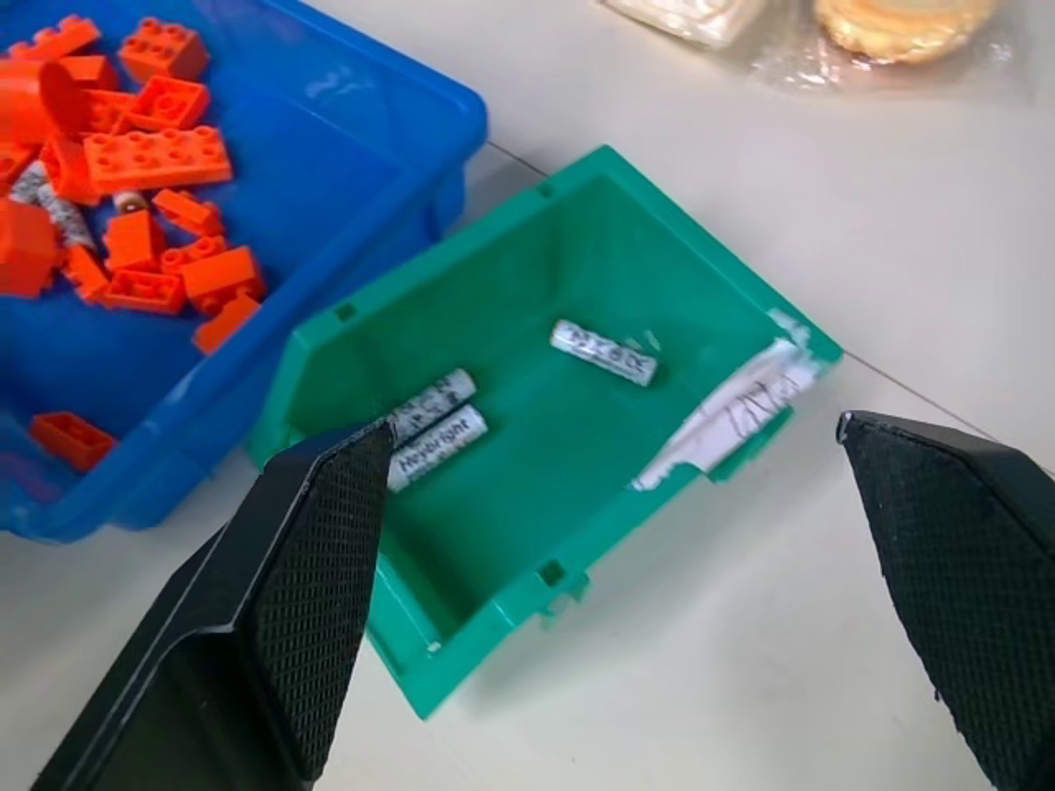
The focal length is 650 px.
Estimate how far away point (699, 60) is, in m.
0.374
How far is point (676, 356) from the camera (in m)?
0.268
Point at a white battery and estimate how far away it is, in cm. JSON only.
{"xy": [635, 366], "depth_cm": 26.9}
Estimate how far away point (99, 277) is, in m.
0.283
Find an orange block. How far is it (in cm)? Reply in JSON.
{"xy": [170, 157], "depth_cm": 31.4}
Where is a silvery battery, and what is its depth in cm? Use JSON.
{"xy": [455, 388], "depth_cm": 26.5}
